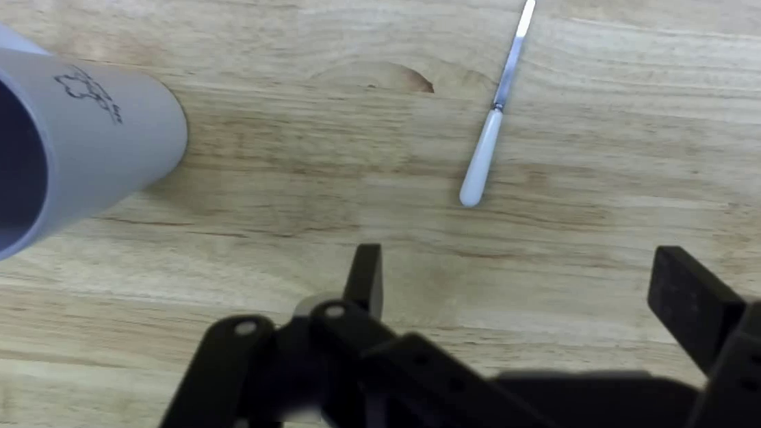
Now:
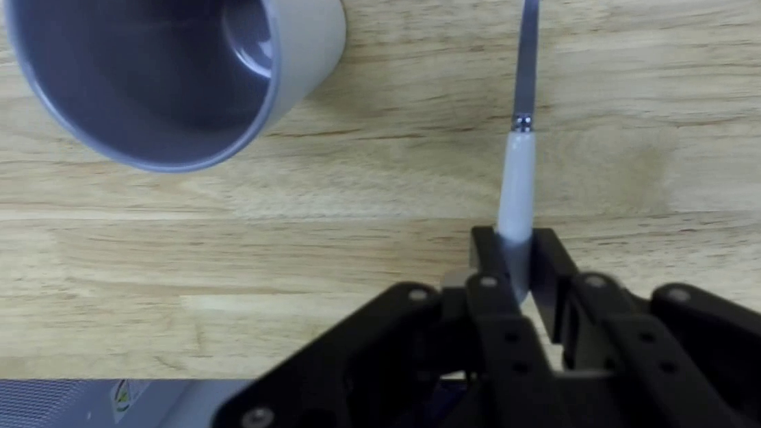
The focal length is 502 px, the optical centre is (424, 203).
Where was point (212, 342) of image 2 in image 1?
[19, 409]
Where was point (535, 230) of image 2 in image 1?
moved
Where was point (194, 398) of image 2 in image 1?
out of view
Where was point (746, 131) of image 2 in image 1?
[515, 267]
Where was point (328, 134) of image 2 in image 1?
[161, 224]
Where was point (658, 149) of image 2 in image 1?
[447, 272]
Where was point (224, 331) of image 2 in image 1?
[33, 398]
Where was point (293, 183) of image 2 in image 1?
[123, 263]
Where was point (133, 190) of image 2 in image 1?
out of view
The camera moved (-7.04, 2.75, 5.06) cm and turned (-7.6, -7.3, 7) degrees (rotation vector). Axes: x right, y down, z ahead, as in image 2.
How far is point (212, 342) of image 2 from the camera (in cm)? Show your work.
In image 1: (19, 409)
Lens distortion: small
Without the rotation = (19, 409) rotated by (7.6, 7.3, -7) degrees = (150, 359)
Disparity in x = 150 - 212 = -62 px
Pixels from centre = 150 - 424 = -274 px
Depth = (focal length * move right - pixels from centre * move ahead) / disparity = (502 * (-7.04) - (-274) * 5.06) / (-62) = (-3534.08 - (-1386.44)) / (-62) = -2147.64 / (-62) = 34.6 cm
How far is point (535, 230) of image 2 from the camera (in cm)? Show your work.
In image 1: it moved, so can't triangulate
Estimated depth ≈ 16.6 cm
